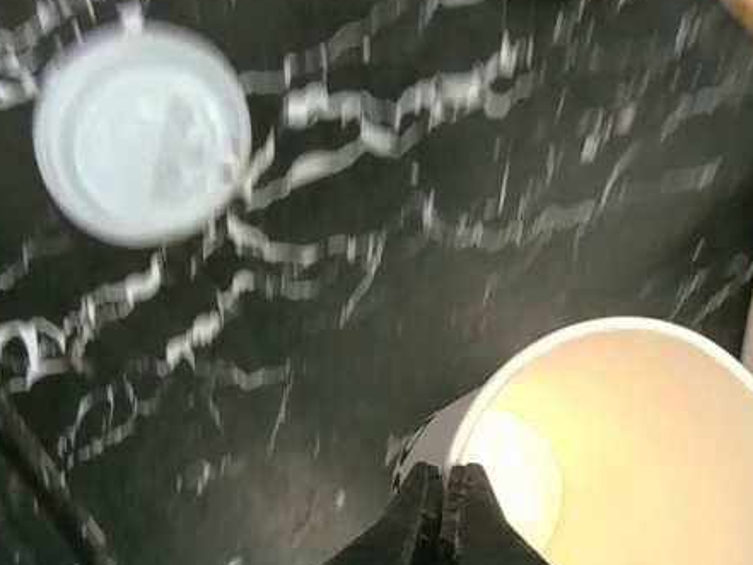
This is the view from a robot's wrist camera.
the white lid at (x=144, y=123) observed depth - 12.8in
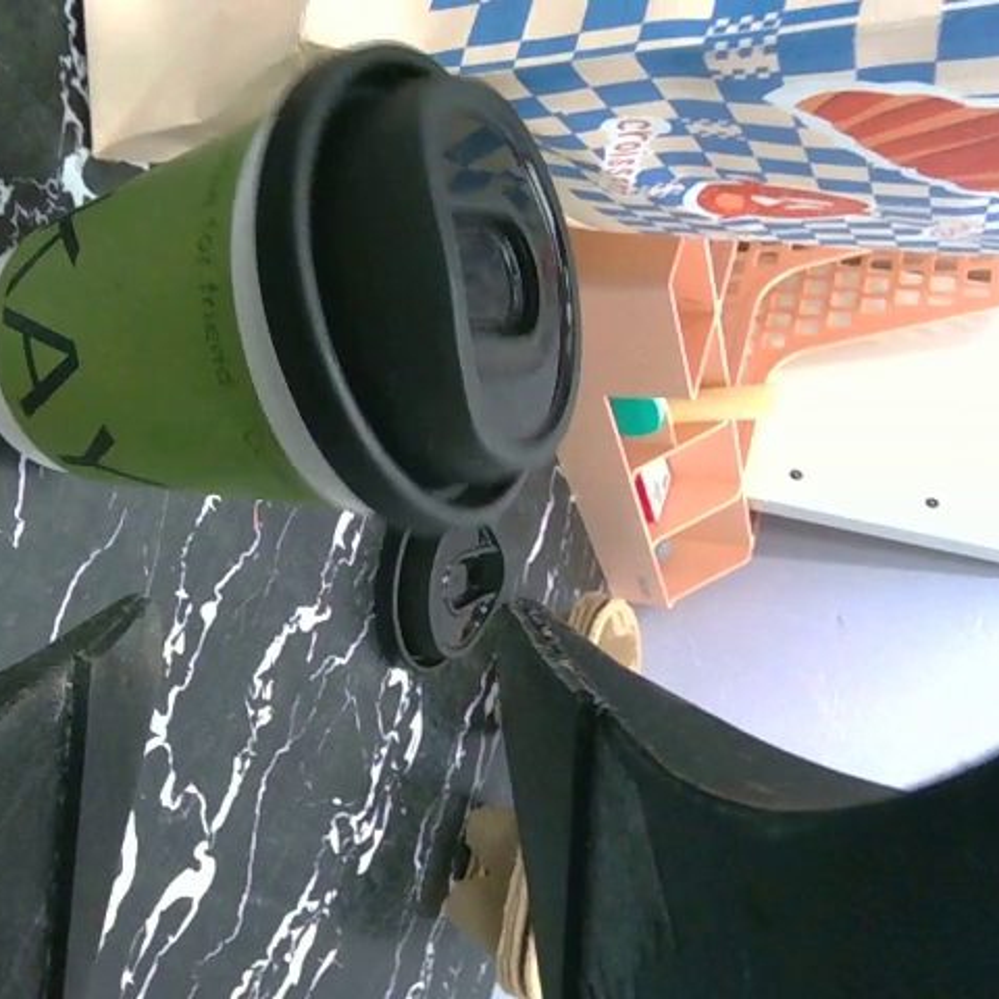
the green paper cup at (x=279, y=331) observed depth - 5.6in
